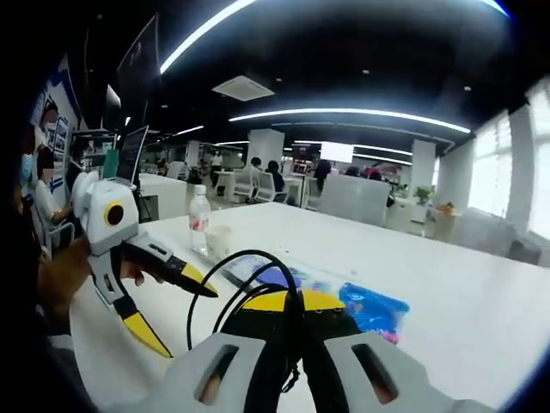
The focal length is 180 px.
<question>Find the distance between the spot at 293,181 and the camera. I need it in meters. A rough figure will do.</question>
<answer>Approximately 3.8 meters.</answer>
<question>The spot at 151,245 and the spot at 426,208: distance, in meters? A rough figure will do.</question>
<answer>It comes to 3.3 meters.</answer>
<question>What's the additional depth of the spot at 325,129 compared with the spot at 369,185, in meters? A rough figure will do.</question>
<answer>by 3.4 meters</answer>
